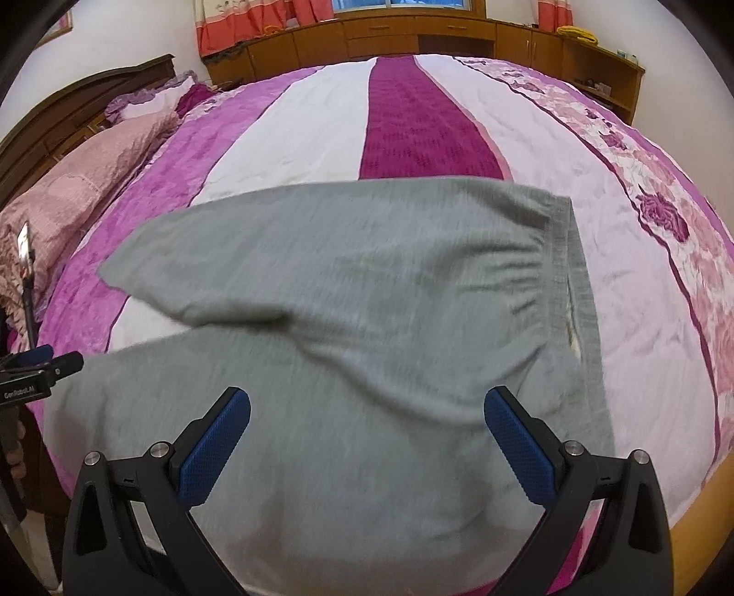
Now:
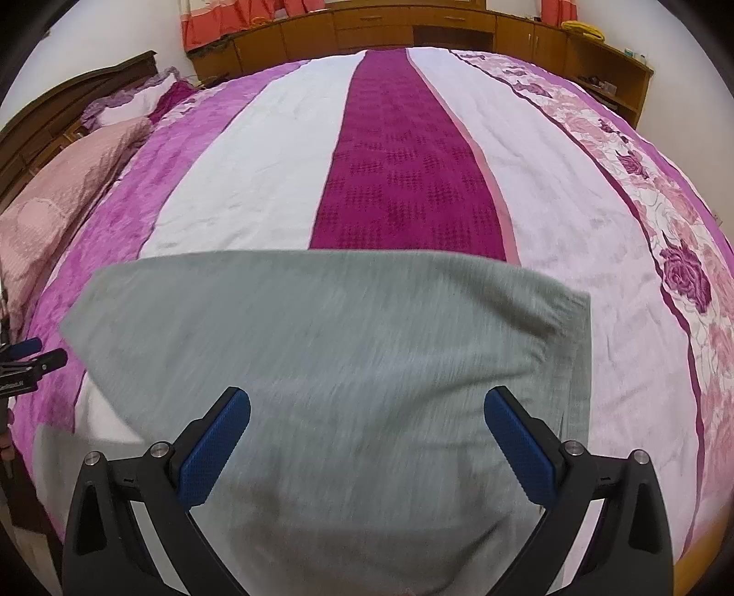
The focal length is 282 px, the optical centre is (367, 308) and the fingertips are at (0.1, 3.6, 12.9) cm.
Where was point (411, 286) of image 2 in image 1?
[441, 199]
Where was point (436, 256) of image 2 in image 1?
[457, 178]
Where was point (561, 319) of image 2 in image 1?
[551, 212]
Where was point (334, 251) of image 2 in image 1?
[379, 179]
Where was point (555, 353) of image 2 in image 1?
[551, 236]
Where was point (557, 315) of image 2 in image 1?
[547, 209]
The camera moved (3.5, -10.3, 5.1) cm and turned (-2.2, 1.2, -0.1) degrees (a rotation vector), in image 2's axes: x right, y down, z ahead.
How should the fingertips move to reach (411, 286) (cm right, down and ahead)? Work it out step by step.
In image 1: (441, 199)
Lens distortion: too large to triangulate
Depth ≈ 19.9 cm
Right of the camera = (x − centre x) × depth / focal length = (411 − 367) × 19.9 / 282 = 3.1 cm
Down from the camera = (y − centre y) × depth / focal length = (286 − 308) × 19.9 / 282 = -1.6 cm
From the fingertips = (right, down, depth) − fingertips = (3.1, -1.6, 19.9) − (0.1, 3.6, 12.9) = (3.0, -5.2, 7.0) cm
Is that point where the fingertips would close? no
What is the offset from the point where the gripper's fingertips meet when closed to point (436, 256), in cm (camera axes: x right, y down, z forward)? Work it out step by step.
In image 1: (457, 178)
Lens distortion: too large to triangulate
Depth ≈ 19.8 cm
Right of the camera ≈ 5.1 cm
Down from the camera ≈ -3.8 cm
From the fingertips = (right, down, depth) − fingertips = (5.1, -3.8, 19.8) − (0.1, 3.6, 12.9) = (5.0, -7.4, 6.9) cm
Is that point where the fingertips would close? no
